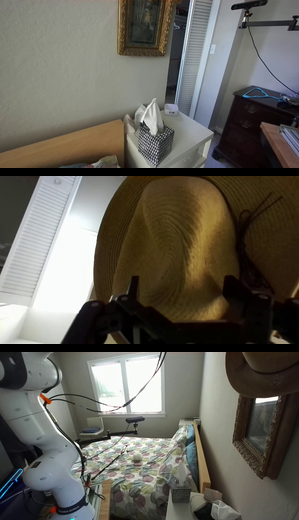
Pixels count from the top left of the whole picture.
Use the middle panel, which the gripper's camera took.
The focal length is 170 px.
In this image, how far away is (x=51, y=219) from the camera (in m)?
1.618

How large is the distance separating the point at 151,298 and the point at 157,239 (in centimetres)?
5.7

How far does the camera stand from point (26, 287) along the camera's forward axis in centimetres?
147.1

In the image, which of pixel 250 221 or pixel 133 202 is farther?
pixel 133 202

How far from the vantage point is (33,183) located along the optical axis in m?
1.734

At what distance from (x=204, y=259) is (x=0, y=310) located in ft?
5.548

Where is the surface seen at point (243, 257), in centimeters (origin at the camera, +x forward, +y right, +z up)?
(17.6, 9.5, 0.4)

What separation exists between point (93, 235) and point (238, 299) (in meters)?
2.137

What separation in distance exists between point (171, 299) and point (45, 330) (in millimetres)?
2079

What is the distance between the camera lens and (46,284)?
5.974ft

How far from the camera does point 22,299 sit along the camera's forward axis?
144.9 cm

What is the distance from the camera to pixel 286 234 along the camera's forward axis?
158mm

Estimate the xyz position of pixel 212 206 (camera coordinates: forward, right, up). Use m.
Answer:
(0.163, 0.058, 0.052)

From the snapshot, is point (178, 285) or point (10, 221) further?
point (10, 221)

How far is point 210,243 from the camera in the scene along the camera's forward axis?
16.3 cm

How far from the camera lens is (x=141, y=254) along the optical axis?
18.4cm

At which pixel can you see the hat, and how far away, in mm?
(172,234), 158 mm

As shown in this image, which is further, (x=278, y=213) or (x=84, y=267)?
(x=84, y=267)
